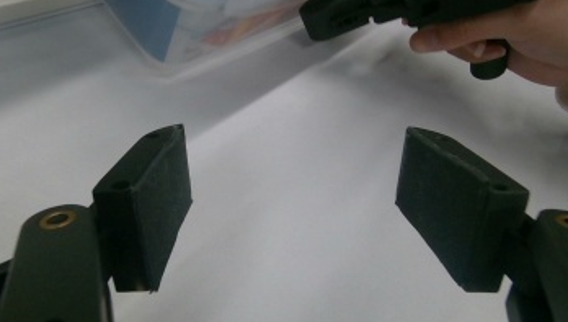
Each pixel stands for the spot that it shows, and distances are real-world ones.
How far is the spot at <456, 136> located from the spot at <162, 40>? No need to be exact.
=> 22 cm
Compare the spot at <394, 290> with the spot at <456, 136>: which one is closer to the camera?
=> the spot at <394, 290>
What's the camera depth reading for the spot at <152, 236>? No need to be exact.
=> 8 cm
